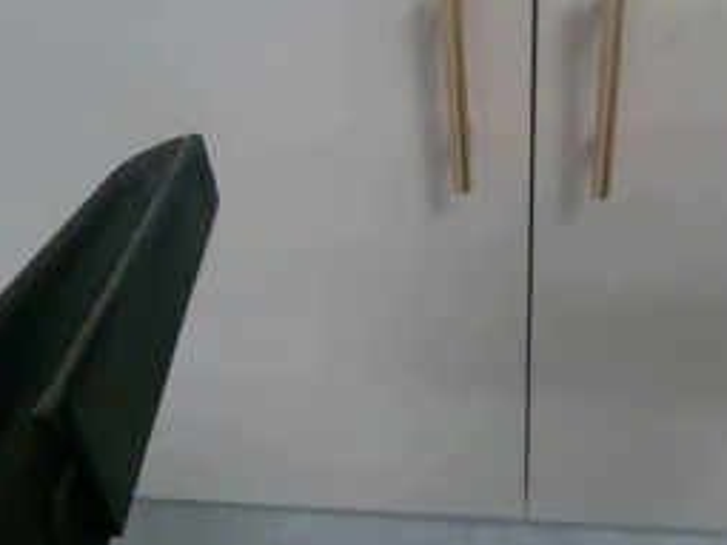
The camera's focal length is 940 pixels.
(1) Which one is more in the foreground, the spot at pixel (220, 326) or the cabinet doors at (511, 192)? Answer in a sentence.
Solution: Comparing the spot at pixel (220, 326) and the cabinet doors at (511, 192), the smaller distance from the camera belongs to the cabinet doors at (511, 192).
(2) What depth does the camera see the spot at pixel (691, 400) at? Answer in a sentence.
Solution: In this image, the depth of the spot at pixel (691, 400) is roughly 68.1 cm.
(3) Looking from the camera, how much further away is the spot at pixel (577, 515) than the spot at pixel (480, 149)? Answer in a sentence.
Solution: The offset in depth of the spot at pixel (577, 515) relative to the spot at pixel (480, 149) is 30.7 cm.
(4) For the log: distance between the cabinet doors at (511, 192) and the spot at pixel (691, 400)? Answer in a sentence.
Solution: A straight line from the cabinet doors at (511, 192) to the spot at pixel (691, 400) would be 25.3 cm long.
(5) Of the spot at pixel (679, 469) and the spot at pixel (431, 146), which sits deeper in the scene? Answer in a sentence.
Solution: Between the spot at pixel (431, 146) and the spot at pixel (679, 469), the one that lies farther from the camera is the spot at pixel (679, 469).
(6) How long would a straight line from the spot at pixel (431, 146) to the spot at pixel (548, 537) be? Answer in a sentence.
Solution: The straight-line distance between the spot at pixel (431, 146) and the spot at pixel (548, 537) is 55.4 cm.
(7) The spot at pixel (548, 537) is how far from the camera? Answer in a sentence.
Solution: The estimated depth of the spot at pixel (548, 537) from the camera is 94.0 cm.
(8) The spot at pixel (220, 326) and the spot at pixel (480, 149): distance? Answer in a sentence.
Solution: In the real scene, the spot at pixel (220, 326) and the spot at pixel (480, 149) are separated by 24.8 cm, point to point.
